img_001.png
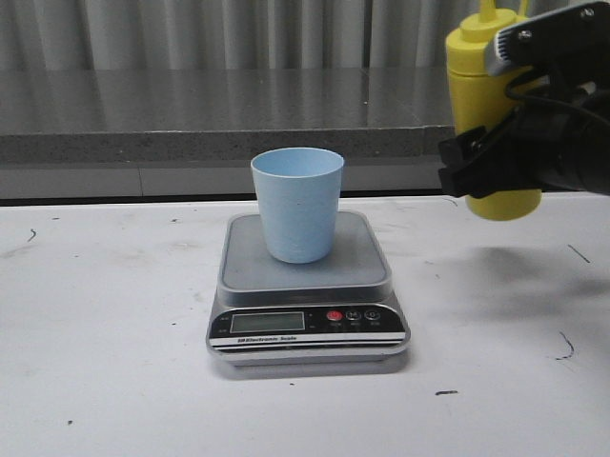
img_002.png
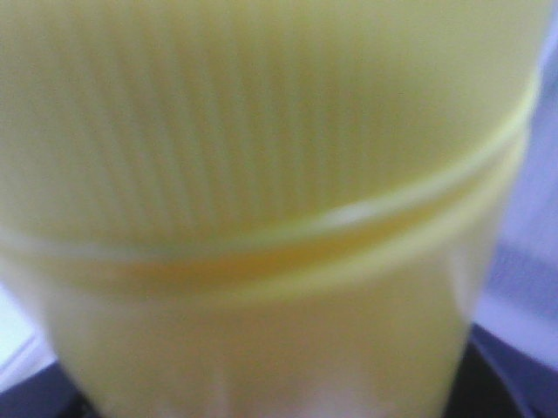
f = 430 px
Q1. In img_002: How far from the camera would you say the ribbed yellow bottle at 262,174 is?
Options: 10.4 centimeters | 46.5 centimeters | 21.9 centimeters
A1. 10.4 centimeters

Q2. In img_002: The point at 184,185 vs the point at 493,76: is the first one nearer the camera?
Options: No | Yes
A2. Yes

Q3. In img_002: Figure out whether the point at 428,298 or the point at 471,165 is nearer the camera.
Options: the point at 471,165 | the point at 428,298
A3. the point at 428,298

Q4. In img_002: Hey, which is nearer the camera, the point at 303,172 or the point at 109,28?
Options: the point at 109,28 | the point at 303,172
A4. the point at 109,28

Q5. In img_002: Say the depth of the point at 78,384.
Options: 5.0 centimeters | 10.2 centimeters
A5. 5.0 centimeters

